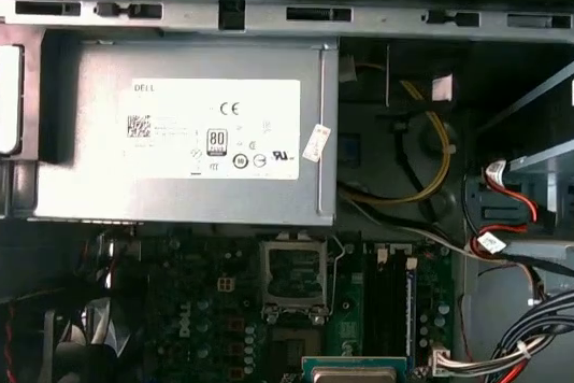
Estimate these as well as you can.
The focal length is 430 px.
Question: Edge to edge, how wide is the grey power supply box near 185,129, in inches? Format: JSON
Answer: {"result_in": 3.1}

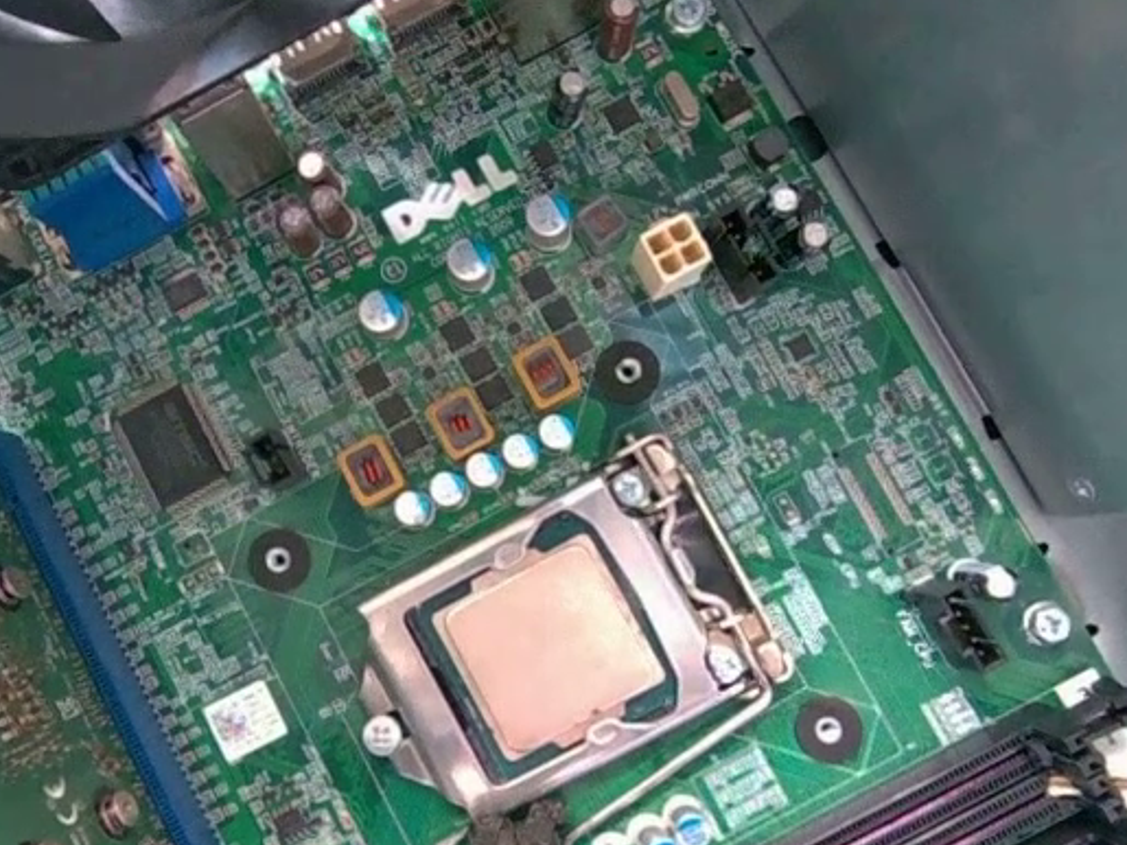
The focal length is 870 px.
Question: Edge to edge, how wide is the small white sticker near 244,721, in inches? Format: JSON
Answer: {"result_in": 0.5}

